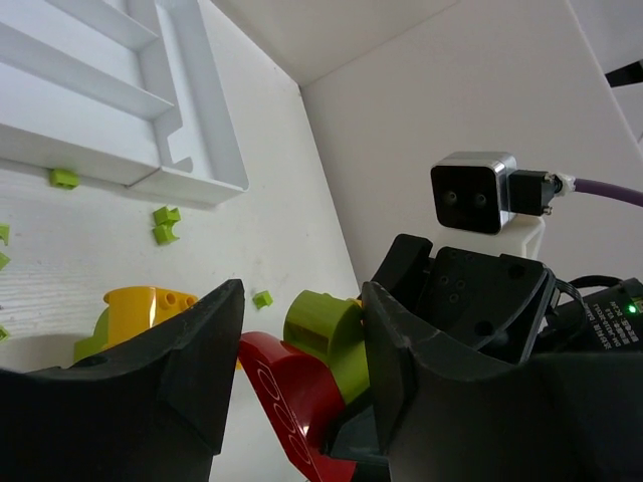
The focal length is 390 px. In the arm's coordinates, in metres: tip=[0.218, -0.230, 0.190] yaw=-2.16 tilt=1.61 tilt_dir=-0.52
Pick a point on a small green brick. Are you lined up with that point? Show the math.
Small green brick: at (65, 180)
Where the gripper would land, going straight down: (21, 395)
Gap right in the picture ≈ -0.048 m (as if seen from straight overhead; perspective puts the point's pixel right of the landing spot)
Gap up in the picture ≈ 0.138 m
Picture right, in the arm's axes = (cos(yaw), sin(yaw)) = (cos(-2.16), sin(-2.16)) = (-0.556, -0.831)
Picture up, in the arm's axes = (-sin(yaw), cos(yaw)) = (0.831, -0.556)
Move = gap right * picture right + gap up * picture up = -0.048 * (-0.556, -0.831) + 0.138 * (0.831, -0.556) = (0.141, -0.037) m
Target = tip + move = (0.218, -0.230) + (0.141, -0.037) = (0.359, -0.267) m
Length of the move = sqrt(0.141^2 + (-0.037)^2) = 0.146 m
Lined up (within 0.02 m)? 0.146 >= 0.02, so no
